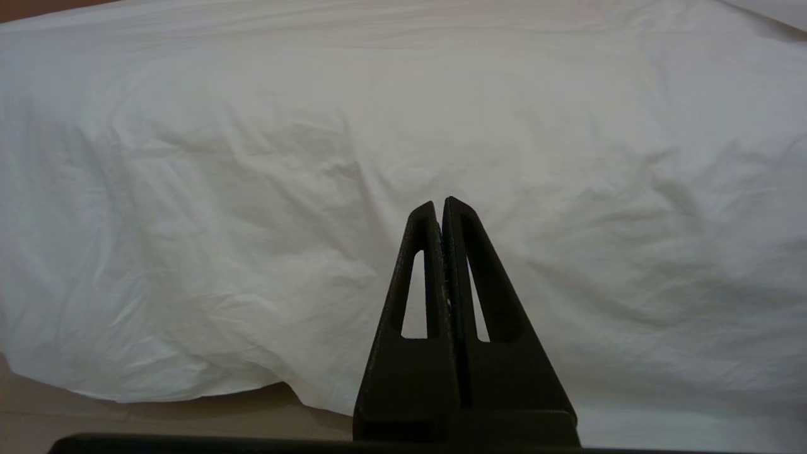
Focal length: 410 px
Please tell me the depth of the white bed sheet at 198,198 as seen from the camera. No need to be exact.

About 46 centimetres.

